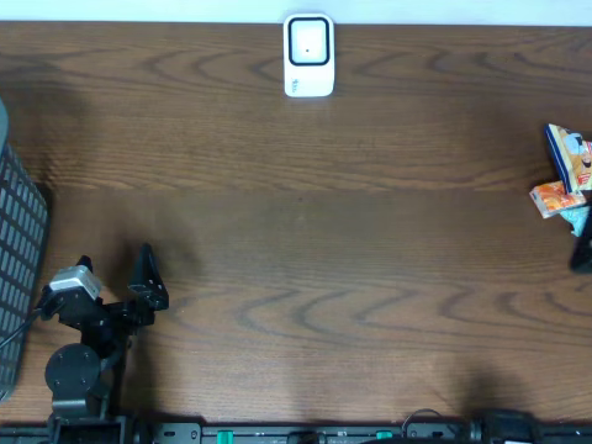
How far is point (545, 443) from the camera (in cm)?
67.2
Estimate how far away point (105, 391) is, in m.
0.623
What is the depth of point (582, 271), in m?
0.406
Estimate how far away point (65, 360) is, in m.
0.590
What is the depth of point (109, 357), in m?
0.667
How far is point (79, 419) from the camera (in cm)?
62.1
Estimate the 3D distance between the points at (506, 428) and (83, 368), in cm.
50.3
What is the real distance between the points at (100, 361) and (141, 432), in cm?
17.2
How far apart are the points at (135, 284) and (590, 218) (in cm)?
48.9
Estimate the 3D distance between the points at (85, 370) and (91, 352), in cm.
2.0
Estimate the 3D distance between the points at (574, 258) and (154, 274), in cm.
49.8
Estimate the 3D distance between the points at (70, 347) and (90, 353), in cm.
2.3
